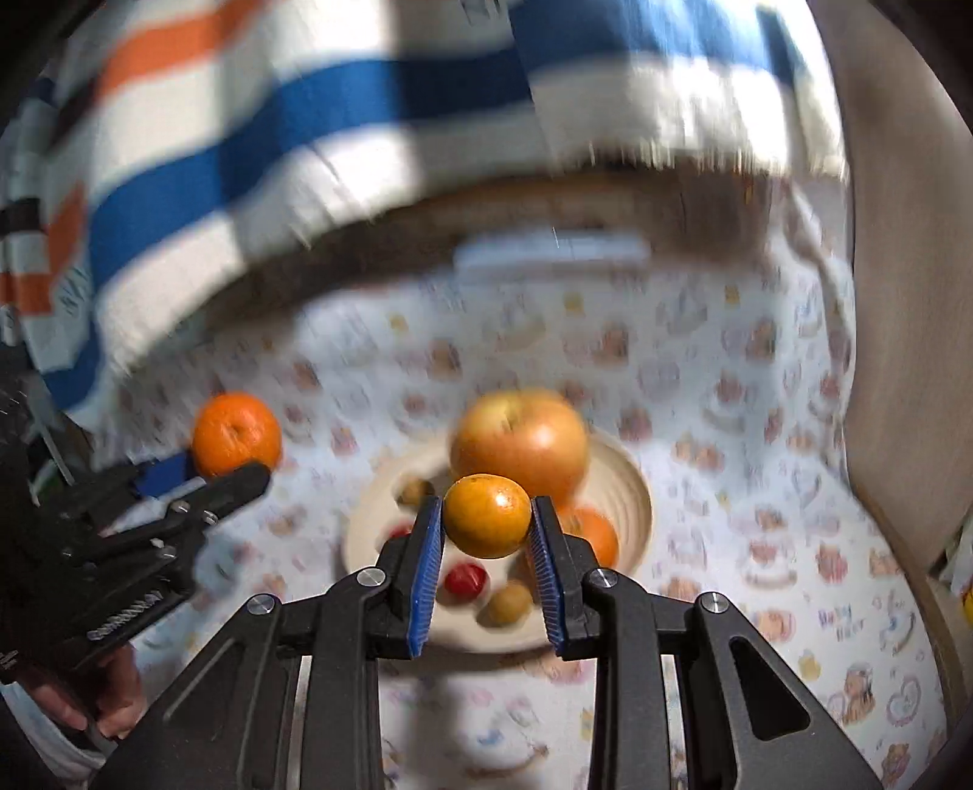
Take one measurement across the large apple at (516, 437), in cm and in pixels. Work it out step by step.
True size ~ 8.0 cm
Opposite edges: (461, 420), (588, 459)
Size in the image = sqrt((588 - 461)**2 + (459 - 420)**2) = 133 px
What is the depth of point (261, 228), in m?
0.221
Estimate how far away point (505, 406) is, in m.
0.232
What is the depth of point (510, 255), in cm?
24.5
